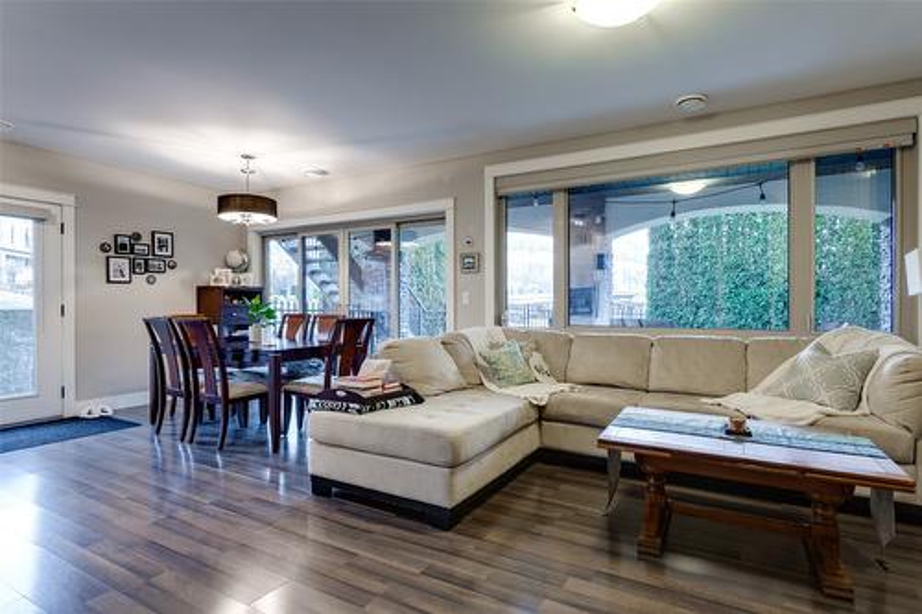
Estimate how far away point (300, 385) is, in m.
3.79
